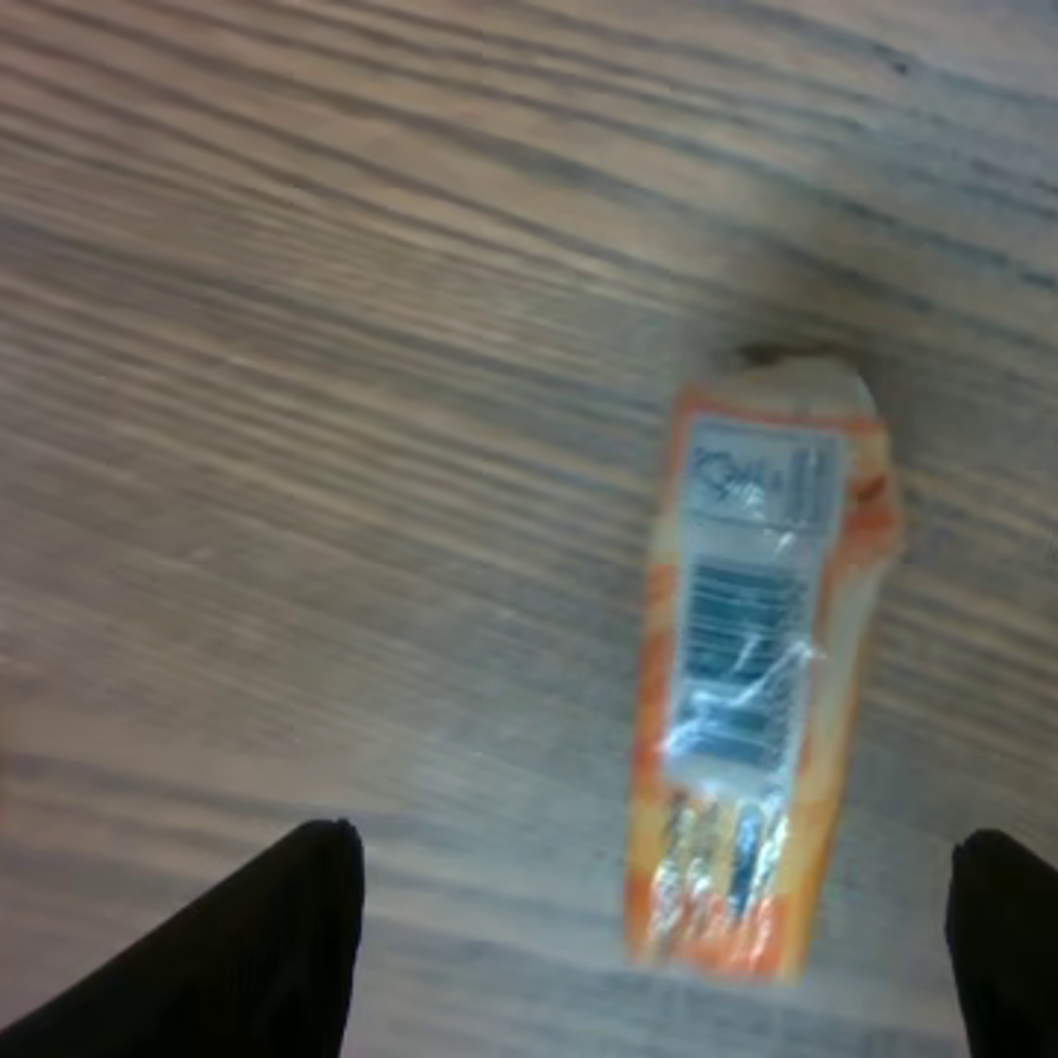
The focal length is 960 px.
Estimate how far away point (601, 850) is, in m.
0.179
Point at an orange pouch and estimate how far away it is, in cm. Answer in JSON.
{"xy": [777, 533], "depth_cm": 10.6}
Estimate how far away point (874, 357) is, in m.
0.152
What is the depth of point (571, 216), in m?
0.155
